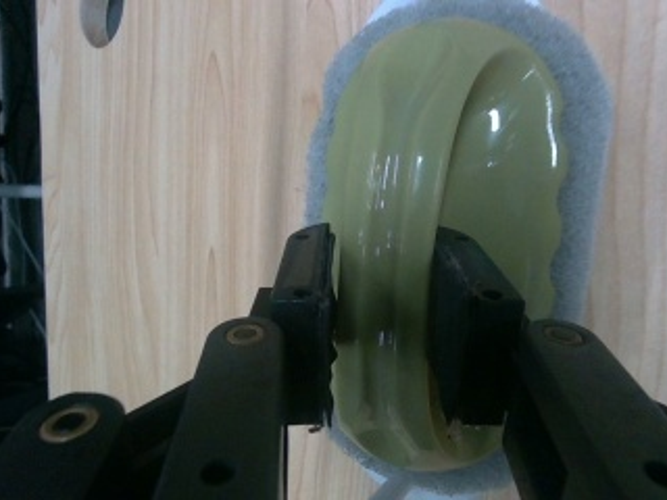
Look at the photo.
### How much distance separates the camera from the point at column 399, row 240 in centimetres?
approximately 9.5 cm

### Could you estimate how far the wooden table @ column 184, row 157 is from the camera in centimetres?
approximately 24.2 cm

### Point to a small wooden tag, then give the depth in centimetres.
not visible

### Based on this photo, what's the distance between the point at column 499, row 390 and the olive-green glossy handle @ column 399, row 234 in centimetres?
approximately 3.5 cm

